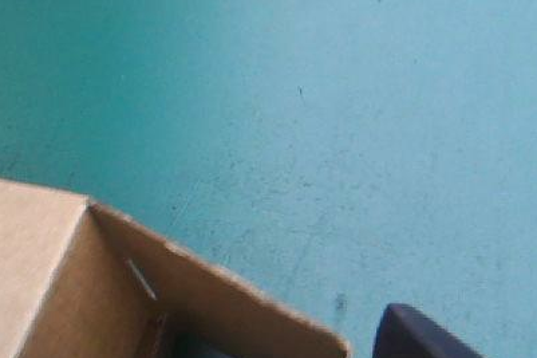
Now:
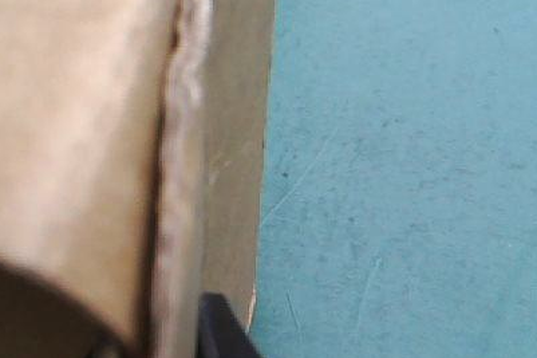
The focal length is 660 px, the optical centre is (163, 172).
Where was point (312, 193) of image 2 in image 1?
[189, 218]
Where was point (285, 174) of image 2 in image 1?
[174, 208]
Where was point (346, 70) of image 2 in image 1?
[207, 130]
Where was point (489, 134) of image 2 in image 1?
[292, 165]
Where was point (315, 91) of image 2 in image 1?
[189, 148]
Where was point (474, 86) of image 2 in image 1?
[285, 133]
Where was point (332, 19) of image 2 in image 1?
[198, 94]
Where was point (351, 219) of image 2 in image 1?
[212, 231]
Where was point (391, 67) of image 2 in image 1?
[235, 125]
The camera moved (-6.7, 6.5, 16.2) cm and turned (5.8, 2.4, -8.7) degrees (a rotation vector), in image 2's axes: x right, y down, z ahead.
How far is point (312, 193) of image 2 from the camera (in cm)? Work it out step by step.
Match in image 1: (189, 218)
Lens distortion: small
Without the rotation = (189, 218) rotated by (-5.8, -2.4, 8.7) degrees = (149, 287)
Shift in x = 149 - 312 = -163 px
Pixels from centre = 149 - 163 = -14 px
Depth = (focal length * move right - pixels from centre * move ahead) / shift = (660 * (-6.7) - (-14) * 16.2) / (-163) = (-4422 - (-226.8)) / (-163) = -4195.2 / (-163) = 25.7 cm
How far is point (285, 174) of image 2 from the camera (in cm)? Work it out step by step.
Match in image 1: (174, 208)
Lens distortion: small
Without the rotation = (174, 208) rotated by (-5.8, -2.4, 8.7) degrees = (136, 275)
Shift in x = 136 - 285 = -149 px
Pixels from centre = 136 - 163 = -27 px
Depth = (focal length * move right - pixels from centre * move ahead) / shift = (660 * (-6.7) - (-27) * 16.2) / (-149) = (-4422 - (-437.4)) / (-149) = -3984.6 / (-149) = 26.7 cm
